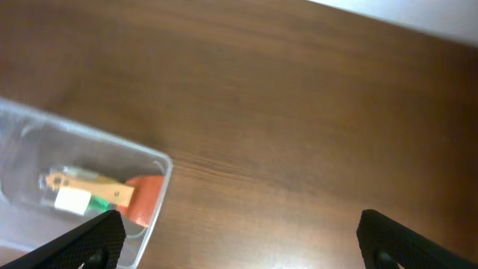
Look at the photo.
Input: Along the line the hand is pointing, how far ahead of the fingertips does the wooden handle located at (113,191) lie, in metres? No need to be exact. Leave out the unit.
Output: 0.26
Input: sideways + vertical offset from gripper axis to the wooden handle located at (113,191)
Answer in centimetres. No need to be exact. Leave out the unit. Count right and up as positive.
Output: [-21, -19]
